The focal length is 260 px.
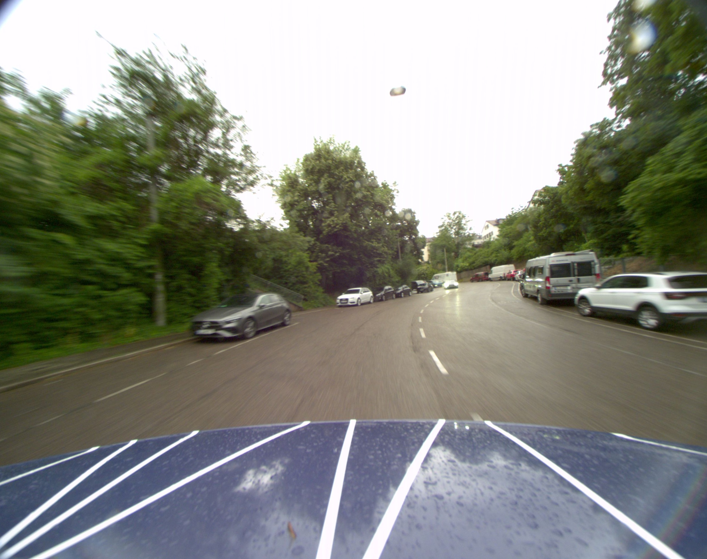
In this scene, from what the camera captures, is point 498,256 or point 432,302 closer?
point 432,302

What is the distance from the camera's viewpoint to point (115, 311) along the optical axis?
8.34 m

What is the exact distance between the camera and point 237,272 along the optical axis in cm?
1438

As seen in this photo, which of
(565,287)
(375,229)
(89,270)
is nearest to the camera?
(89,270)

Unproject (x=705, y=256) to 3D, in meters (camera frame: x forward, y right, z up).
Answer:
(8.18, 10.98, 0.72)

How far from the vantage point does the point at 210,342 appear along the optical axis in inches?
342

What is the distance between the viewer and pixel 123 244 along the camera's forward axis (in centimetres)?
893

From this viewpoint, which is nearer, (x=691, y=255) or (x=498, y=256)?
(x=691, y=255)

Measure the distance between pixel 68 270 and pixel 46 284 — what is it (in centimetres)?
55

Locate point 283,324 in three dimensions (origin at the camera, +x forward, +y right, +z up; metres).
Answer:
(10.70, -2.84, -1.84)

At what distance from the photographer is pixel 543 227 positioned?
30546 mm

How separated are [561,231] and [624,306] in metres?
22.4

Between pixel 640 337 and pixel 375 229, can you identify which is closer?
pixel 640 337

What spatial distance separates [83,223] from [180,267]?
139 inches

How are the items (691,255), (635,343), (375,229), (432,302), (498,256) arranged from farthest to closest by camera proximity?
1. (498,256)
2. (375,229)
3. (432,302)
4. (691,255)
5. (635,343)

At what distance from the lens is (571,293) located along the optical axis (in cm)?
1200

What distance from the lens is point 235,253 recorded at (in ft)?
47.0

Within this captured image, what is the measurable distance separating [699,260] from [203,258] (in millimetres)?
19826

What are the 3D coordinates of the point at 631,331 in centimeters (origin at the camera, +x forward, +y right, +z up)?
(762, 816, -152)

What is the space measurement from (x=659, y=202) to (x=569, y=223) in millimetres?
21957

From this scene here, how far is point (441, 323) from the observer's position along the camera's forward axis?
10.1 meters

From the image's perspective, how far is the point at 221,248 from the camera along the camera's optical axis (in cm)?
1126

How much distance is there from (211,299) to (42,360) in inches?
200
